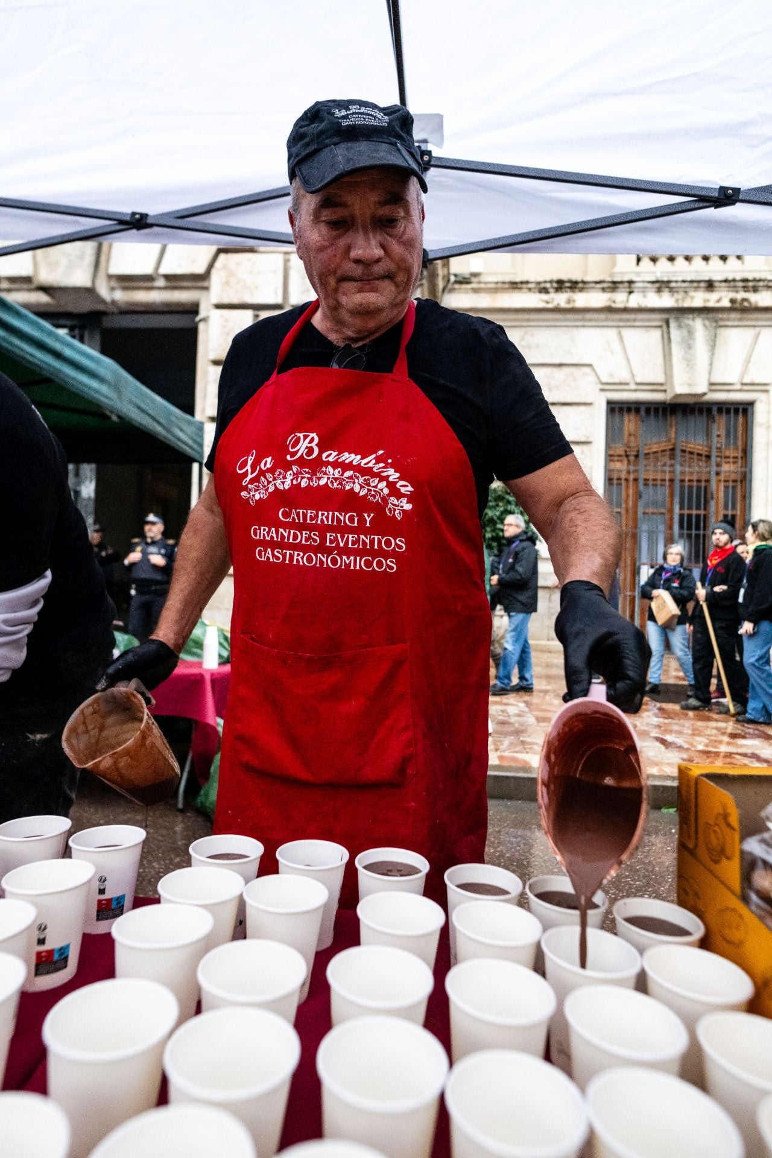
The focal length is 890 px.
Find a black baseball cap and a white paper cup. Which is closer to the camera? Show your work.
Black baseball cap: at (351, 142), depth ≈ 107.2 cm
White paper cup: at (572, 976), depth ≈ 73.4 cm
Compare the depths: 73.4 < 107.2
Closer to the camera: white paper cup
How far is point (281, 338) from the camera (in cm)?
126.9
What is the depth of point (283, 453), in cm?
116.5
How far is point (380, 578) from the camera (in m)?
1.126
